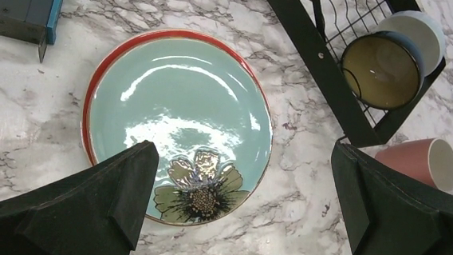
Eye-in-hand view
Suppose the pink mug gets nudged to the right in the picture; would it end up more centred?
Answer: No
In a mirrored copy of the camera image, which side of the pink mug would the flower located at x=204, y=193 appear on: right or left?
Answer: Right
After spinning the image half a turn, is the white bowl located at x=415, y=25 on the left-hand side?
Answer: Yes
Is the white bowl located at x=415, y=25 farther from the left or right edge of the photo?
Answer: Left
